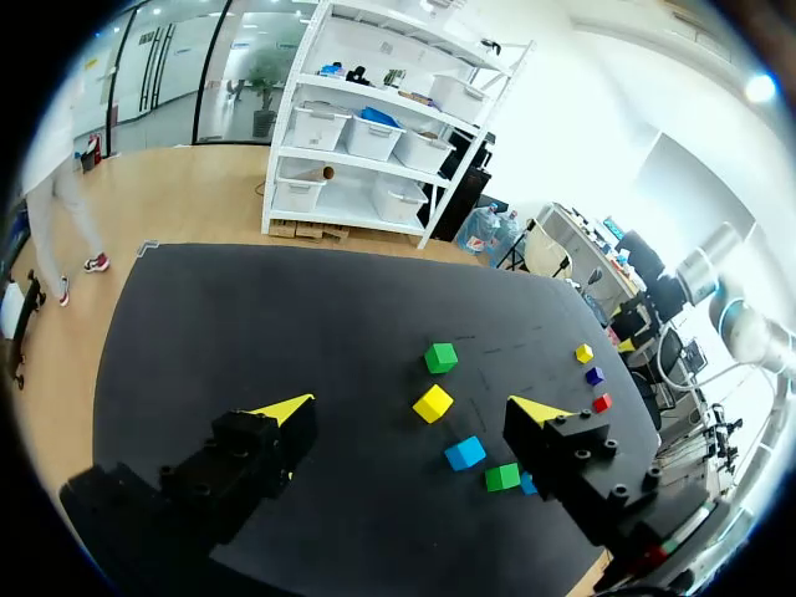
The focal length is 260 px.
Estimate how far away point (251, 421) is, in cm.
6.6
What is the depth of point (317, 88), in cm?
112.9
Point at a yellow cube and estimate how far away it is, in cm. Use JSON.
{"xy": [435, 401], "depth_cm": 28.3}
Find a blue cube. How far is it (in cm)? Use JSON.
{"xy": [468, 453], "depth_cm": 25.1}
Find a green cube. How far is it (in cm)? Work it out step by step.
Position in the image: (440, 357)
Opposite edges: (426, 362), (454, 353)
Size in the image = √((454 − 426)² + (362 − 353)²) = 29 px
Actual size ≈ 3.9 cm
Distance = focal length × actual size / size in the image = 260 × 3.9 / 29 = 35.0 cm
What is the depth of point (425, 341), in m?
0.377
